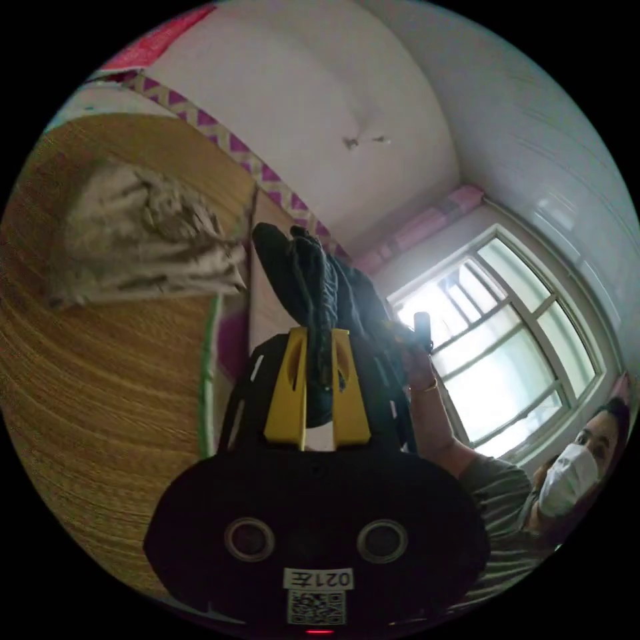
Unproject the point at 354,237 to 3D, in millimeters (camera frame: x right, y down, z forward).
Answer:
(402, -1164, 2324)

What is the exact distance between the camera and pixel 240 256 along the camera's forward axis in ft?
1.548

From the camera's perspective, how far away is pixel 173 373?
0.243 meters

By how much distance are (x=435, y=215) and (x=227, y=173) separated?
7.617 feet

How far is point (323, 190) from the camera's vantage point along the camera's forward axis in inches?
68.80

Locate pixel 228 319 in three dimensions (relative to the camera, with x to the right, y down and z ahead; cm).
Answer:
(-24.6, -1.7, 45.0)

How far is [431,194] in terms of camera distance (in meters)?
1.923

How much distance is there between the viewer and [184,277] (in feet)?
0.998

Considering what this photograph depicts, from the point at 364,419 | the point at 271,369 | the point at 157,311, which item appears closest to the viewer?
the point at 364,419

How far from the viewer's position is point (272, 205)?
4.797 feet

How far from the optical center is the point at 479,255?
186.6 centimetres

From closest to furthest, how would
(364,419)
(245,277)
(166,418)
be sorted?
(364,419), (166,418), (245,277)

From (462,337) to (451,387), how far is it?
0.569m

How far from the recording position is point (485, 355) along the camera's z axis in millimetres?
1515

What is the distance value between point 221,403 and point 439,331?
2327 millimetres

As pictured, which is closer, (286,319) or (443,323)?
(286,319)

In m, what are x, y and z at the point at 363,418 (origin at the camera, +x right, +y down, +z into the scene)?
(0.015, 0.036, 0.067)

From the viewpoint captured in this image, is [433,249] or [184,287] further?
[433,249]

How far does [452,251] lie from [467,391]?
5.330 ft

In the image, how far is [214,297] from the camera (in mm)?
400

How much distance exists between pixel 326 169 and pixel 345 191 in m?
0.343

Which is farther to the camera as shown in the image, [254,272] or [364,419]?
[254,272]

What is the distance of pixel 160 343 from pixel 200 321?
0.105 m
